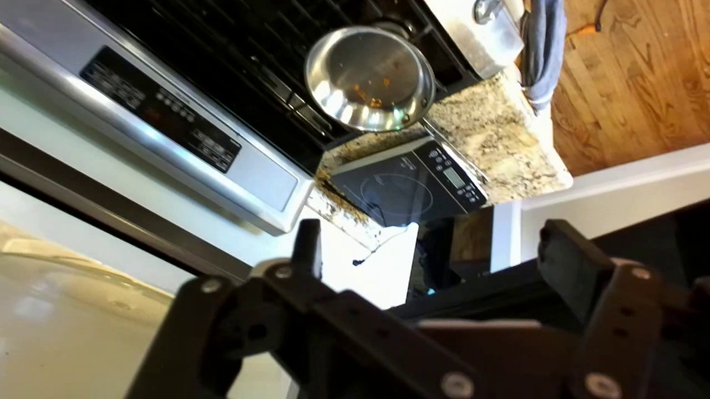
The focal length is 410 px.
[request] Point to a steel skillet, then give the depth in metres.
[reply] (333, 100), 0.86 m
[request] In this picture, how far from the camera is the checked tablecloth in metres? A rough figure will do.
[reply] Not in the image.
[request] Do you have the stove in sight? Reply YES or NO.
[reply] YES.
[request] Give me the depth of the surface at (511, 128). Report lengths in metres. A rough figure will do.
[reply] 0.94
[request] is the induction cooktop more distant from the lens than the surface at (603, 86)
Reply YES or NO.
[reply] NO.
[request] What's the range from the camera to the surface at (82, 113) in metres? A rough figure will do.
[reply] 0.75
